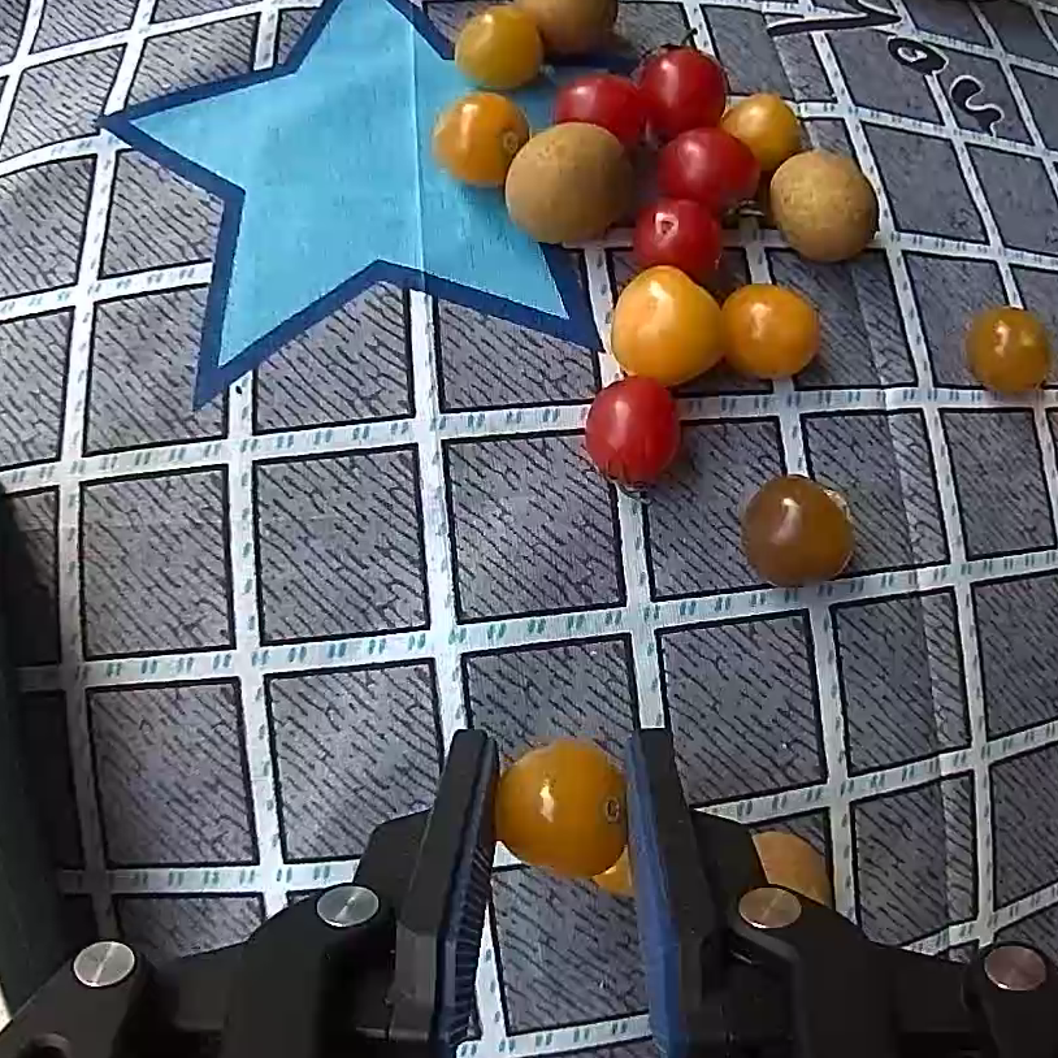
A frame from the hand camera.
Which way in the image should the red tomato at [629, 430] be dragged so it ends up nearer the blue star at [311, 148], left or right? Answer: Left.
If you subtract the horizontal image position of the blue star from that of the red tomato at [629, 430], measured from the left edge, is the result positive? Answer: Yes.
